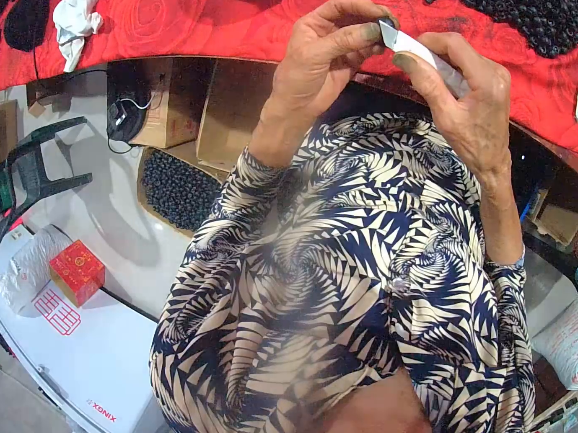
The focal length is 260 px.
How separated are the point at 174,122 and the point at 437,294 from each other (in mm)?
723

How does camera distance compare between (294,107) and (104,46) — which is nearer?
(294,107)

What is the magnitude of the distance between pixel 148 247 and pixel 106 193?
34.1 centimetres

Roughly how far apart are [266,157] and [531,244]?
115.1 centimetres

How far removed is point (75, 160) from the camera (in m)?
0.974

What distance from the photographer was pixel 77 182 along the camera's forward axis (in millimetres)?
1031

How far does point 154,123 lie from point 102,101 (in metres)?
0.516

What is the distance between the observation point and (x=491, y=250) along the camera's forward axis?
253 millimetres

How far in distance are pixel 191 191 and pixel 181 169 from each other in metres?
0.069

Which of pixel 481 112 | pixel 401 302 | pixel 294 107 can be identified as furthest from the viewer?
pixel 294 107

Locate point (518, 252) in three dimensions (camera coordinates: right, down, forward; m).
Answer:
(0.287, 0.043, 0.226)

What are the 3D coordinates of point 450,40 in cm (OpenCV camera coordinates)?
(10.7, -12.1, 11.8)

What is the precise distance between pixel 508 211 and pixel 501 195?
0.144 feet

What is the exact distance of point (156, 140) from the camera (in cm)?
63.3

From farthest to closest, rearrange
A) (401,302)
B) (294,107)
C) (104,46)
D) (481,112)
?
1. (104,46)
2. (294,107)
3. (401,302)
4. (481,112)

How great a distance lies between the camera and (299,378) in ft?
0.381

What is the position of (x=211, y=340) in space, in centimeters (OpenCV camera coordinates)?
(-5.7, 8.9, 16.4)

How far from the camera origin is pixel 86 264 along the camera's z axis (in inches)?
44.91

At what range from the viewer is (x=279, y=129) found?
0.786 ft

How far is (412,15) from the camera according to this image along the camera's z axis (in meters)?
0.190

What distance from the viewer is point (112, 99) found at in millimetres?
593

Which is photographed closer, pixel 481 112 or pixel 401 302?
pixel 481 112
